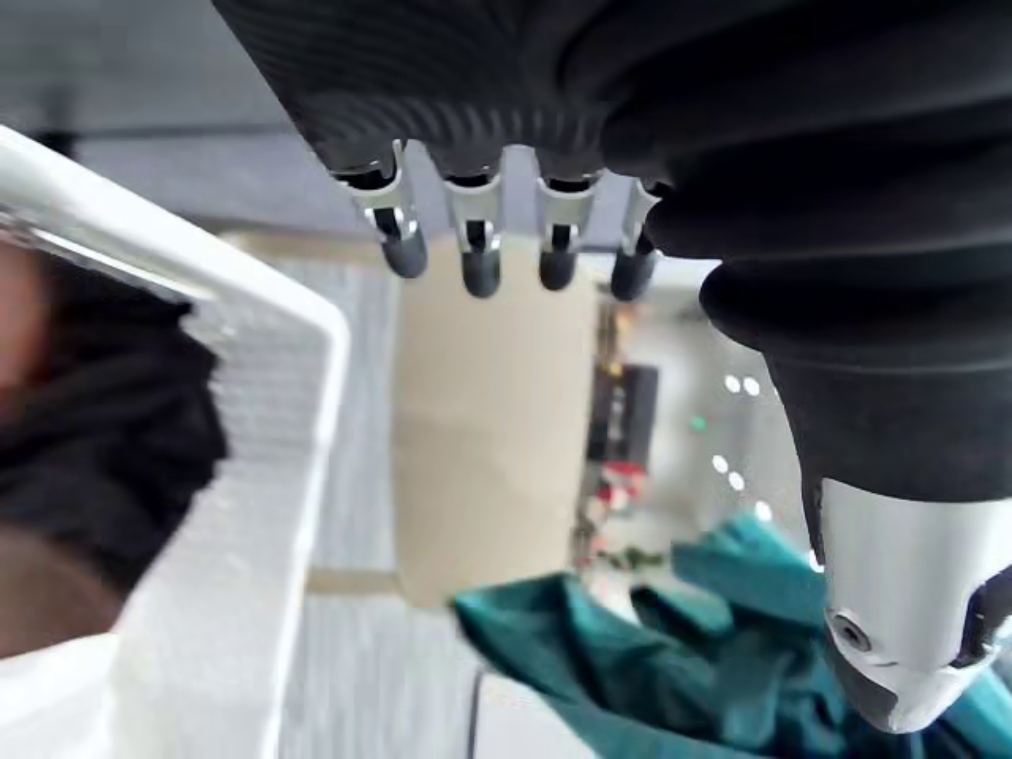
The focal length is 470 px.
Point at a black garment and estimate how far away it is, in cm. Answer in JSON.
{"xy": [146, 402], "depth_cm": 25.0}
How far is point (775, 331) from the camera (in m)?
0.069
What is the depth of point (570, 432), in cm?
46.9
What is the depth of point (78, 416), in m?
0.219
